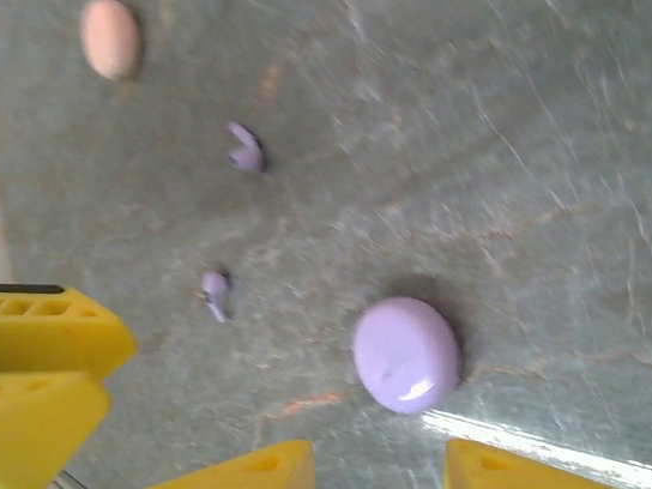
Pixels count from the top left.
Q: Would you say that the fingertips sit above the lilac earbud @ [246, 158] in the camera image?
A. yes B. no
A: B.
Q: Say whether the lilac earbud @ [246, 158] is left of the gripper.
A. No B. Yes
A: B.
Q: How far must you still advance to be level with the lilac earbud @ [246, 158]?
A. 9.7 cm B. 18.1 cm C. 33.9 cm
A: B.
